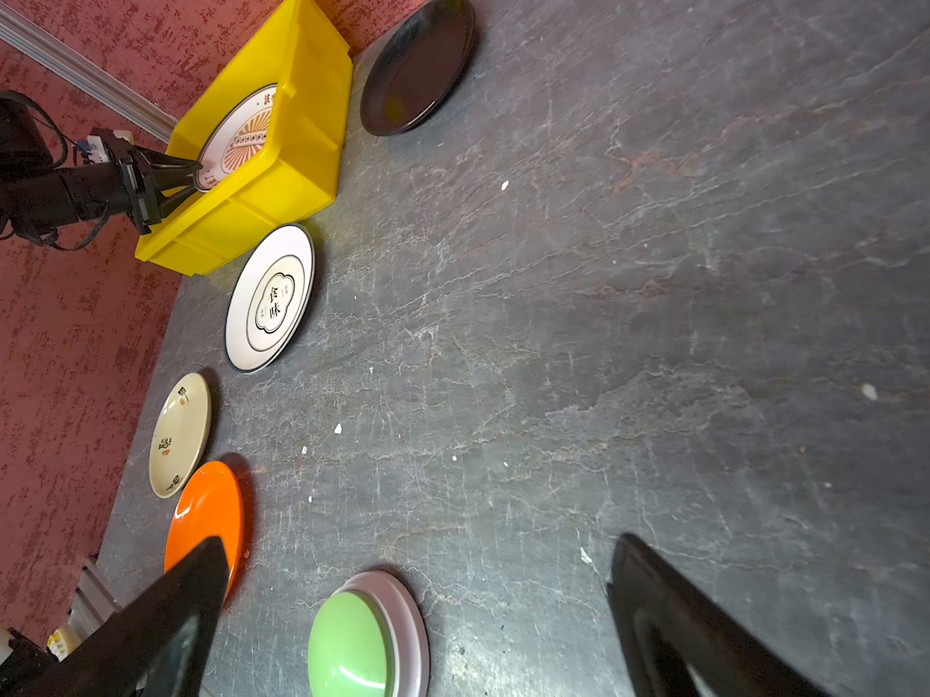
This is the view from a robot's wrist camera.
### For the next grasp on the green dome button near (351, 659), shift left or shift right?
The green dome button near (351, 659)? left.

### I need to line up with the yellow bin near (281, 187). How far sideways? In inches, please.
Probably 6in left.

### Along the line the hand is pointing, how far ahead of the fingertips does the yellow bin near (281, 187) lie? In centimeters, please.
About 40cm.

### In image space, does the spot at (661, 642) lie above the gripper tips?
No.

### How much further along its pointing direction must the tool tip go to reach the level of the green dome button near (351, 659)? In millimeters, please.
70mm in the pointing direction.

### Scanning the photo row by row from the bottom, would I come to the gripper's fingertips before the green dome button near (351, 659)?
No.

